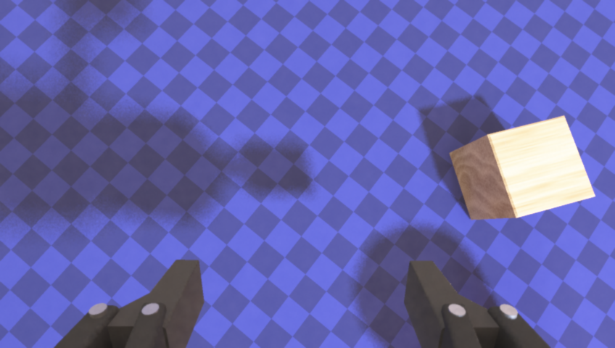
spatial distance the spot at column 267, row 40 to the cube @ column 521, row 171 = 7.1 inches.
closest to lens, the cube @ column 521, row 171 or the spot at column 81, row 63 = The cube @ column 521, row 171.
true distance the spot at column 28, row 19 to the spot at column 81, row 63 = 2.0 inches.
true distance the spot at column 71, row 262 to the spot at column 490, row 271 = 10.5 inches.
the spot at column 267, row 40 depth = 9.3 inches.
